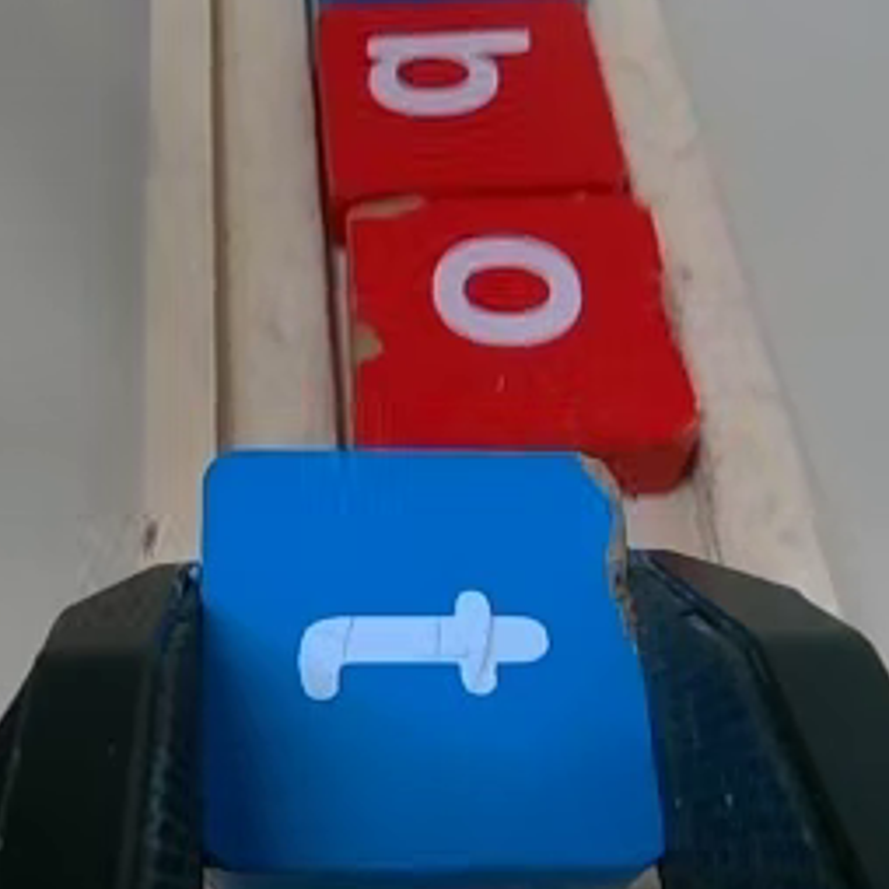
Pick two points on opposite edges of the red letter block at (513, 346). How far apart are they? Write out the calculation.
Physical size ≈ 2.9 cm
Endpoints: (351, 351), (672, 343)
Size in pixels = √((672 - 351)² + (351 - 343)²) = 321 px
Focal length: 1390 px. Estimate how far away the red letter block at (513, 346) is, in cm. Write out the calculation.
Depth = focal length · physical size / size in pixels = 1390 · 2.9 / 321 = 12.6 cm
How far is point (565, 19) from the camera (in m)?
0.153
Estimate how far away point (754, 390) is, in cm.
13.1
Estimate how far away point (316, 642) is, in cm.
9.3
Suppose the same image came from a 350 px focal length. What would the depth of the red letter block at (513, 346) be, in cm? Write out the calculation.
Depth = focal length · physical size / size in pixels = 350 · 2.9 / 321 = 3.2 cm
